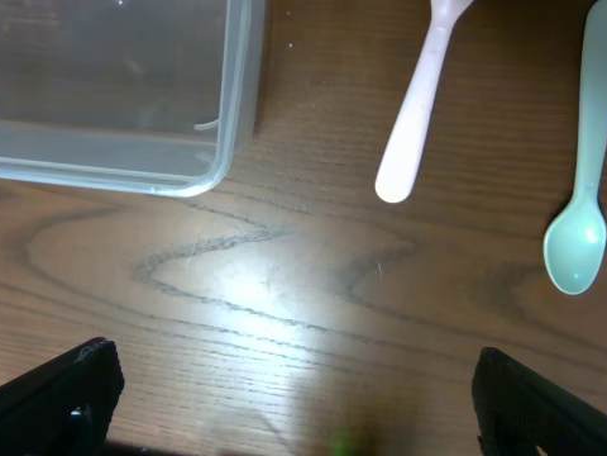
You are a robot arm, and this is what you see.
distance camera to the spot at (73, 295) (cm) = 29.5
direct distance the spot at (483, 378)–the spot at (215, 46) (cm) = 22.1
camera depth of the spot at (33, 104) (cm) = 25.6
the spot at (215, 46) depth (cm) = 23.6
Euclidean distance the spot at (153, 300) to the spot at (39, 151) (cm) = 12.5
